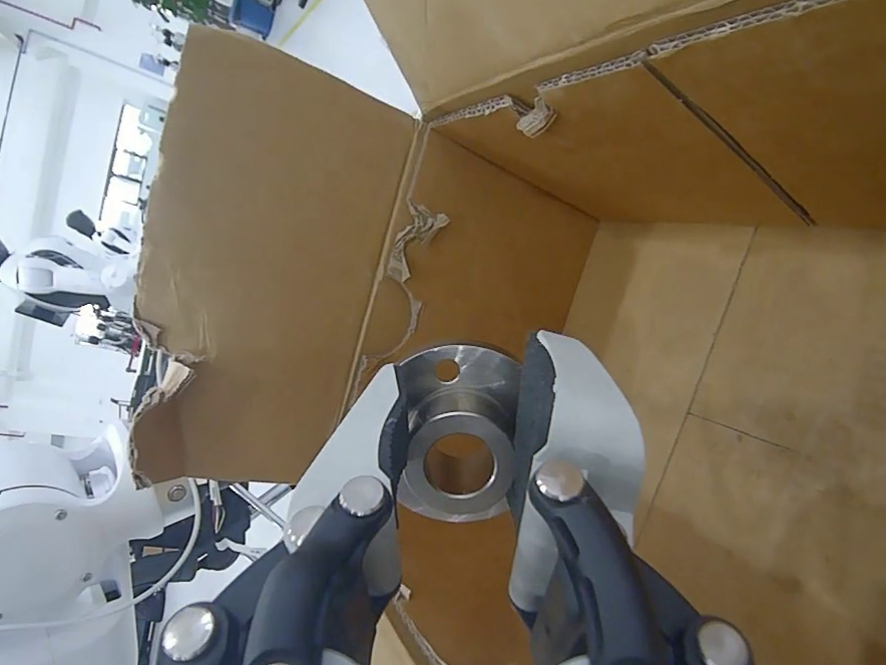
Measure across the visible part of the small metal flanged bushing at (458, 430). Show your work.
Physical size ≈ 4.9 cm
Edges: (458, 344), (458, 522)
Size in pixels = 522 - 344 = 178 px
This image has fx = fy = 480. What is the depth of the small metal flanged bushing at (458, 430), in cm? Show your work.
Distance = focal length × physical size / size in pixels = 480 × 4.9 / 178 = 13.2 cm
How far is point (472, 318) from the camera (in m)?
0.32
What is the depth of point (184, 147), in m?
0.23
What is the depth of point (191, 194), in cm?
23.4
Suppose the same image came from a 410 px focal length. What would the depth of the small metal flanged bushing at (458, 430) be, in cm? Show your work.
Distance = focal length × physical size / size in pixels = 410 × 4.9 / 178 = 11.3 cm
